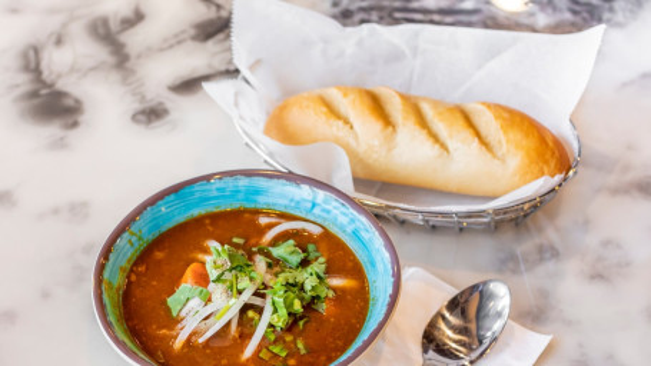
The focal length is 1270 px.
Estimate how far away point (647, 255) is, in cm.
83.5
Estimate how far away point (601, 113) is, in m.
0.946
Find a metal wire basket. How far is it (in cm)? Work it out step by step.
Location: (435, 213)
Endpoints: (246, 145), (547, 202)
Span in the image = √((547 - 246)² + (202 - 145)²) = 306 px
True span ≈ 19.7 cm
Depth = focal length · true span / span in the image = 1270 · 19.7 / 306 = 81.8 cm
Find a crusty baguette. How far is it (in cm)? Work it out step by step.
Location: (422, 139)
Endpoints: (271, 116), (568, 162)
Span in the image = √((568 - 271)² + (162 - 116)²) = 301 px
True span ≈ 20.8 cm
Depth = focal length · true span / span in the image = 1270 · 20.8 / 301 = 87.8 cm
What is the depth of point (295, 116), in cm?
90.2
